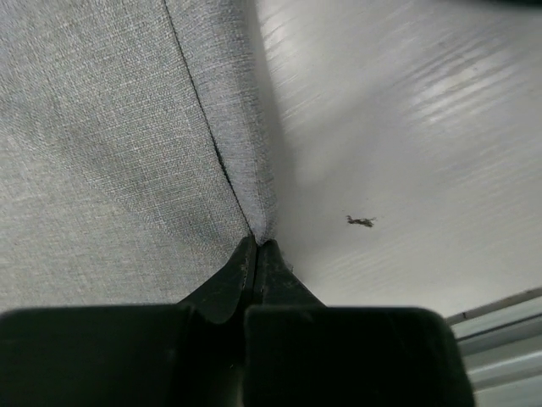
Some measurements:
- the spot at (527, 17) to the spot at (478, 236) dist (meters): 0.084
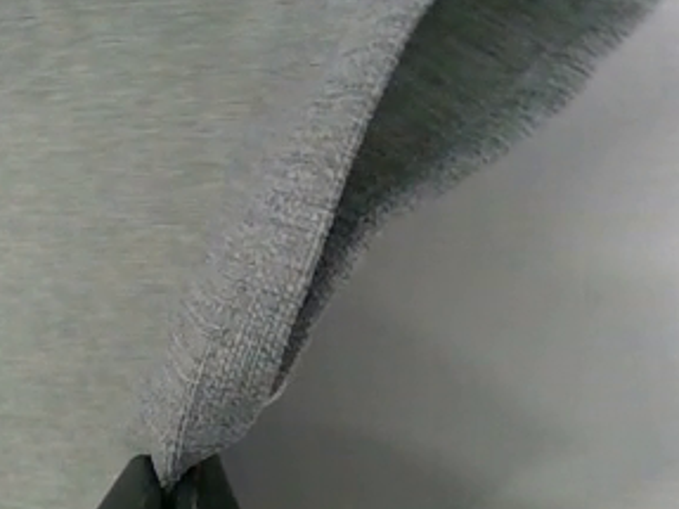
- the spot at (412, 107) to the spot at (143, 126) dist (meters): 0.079
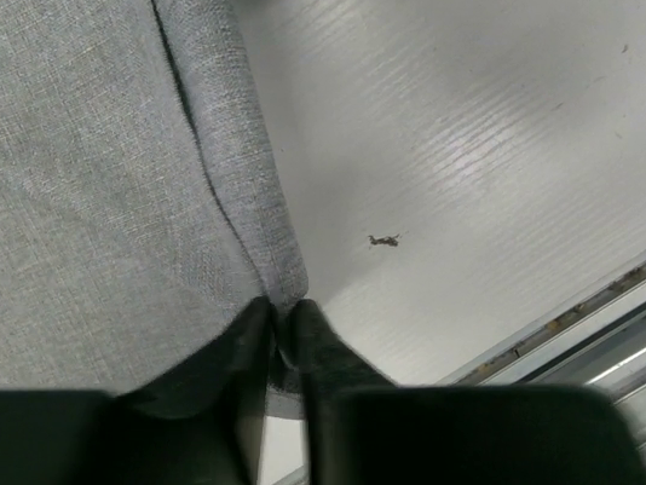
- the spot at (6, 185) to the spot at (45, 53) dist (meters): 0.049
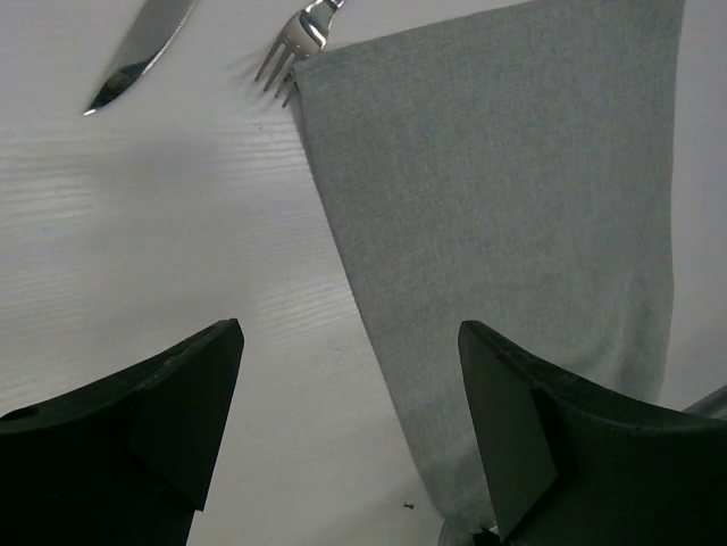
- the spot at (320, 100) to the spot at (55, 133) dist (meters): 0.140
